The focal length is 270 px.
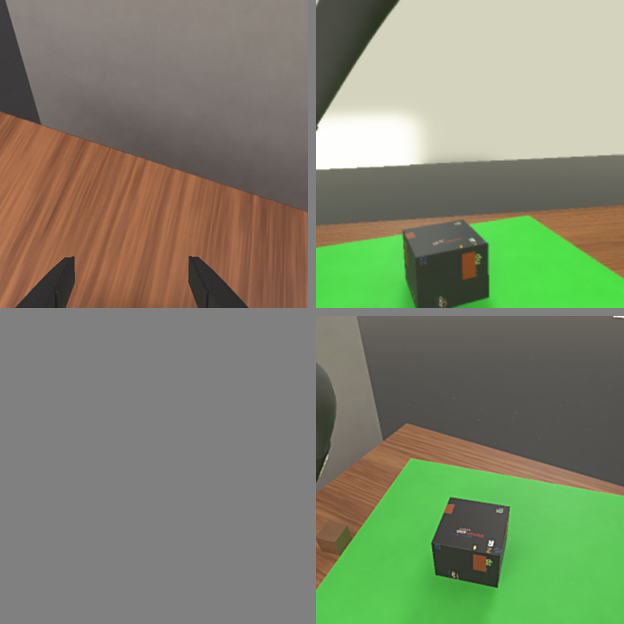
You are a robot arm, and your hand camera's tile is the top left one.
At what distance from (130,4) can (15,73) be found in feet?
3.213

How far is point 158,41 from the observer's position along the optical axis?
0.300 m

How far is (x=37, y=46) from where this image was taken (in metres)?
0.347

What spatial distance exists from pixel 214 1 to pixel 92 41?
0.473ft

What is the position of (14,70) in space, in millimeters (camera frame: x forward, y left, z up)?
(1076, 569, 342)

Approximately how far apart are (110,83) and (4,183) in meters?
0.199

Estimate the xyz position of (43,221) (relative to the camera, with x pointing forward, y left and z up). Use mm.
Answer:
(228, 94, -58)

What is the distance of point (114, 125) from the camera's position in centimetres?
45.8

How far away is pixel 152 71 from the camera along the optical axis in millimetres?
338

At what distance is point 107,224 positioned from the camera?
0.782 ft

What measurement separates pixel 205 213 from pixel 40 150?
0.556ft

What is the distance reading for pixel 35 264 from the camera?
21.2cm

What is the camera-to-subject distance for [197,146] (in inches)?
17.68

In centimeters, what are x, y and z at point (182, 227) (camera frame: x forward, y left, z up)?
(25.1, -2.6, -6.7)

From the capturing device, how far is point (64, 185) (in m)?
0.247

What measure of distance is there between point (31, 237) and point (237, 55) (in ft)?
0.873

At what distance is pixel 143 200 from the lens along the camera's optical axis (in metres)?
0.255
